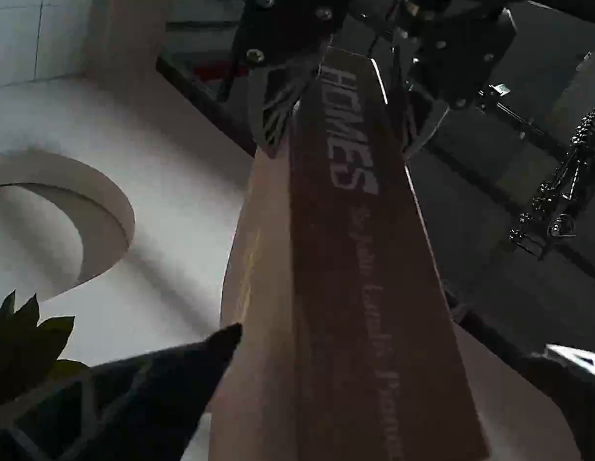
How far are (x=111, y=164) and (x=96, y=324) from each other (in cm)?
88.3

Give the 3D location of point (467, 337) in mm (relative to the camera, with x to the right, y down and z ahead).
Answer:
(816, 538, 2250)

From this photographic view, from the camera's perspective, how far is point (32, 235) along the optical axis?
2074 mm

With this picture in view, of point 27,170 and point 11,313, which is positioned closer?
point 11,313

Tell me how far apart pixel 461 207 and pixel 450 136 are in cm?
62.3

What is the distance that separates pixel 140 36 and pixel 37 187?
3.421ft

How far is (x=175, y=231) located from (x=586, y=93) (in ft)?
10.182

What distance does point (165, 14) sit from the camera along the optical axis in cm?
274.7

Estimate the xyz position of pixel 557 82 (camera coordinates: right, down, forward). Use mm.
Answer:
(2016, -1180, 3413)

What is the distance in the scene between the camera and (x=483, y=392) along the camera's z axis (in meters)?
2.021

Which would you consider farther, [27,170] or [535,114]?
[535,114]

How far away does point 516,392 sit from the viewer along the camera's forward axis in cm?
207.2

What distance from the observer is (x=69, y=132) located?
7.589 feet

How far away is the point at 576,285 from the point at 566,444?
208.6 cm

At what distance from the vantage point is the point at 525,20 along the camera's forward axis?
3.424 meters

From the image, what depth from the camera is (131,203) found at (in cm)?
215.0

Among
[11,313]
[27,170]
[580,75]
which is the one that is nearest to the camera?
[11,313]

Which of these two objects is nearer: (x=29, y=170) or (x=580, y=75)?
(x=29, y=170)

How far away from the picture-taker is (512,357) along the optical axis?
2234mm

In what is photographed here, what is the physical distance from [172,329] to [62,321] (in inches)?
21.81

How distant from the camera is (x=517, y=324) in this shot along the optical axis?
13.213 feet

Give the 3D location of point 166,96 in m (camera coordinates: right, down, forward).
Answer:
(-0.779, -0.769, 2.848)

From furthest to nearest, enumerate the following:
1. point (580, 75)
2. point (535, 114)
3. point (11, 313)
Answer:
point (535, 114) > point (580, 75) > point (11, 313)
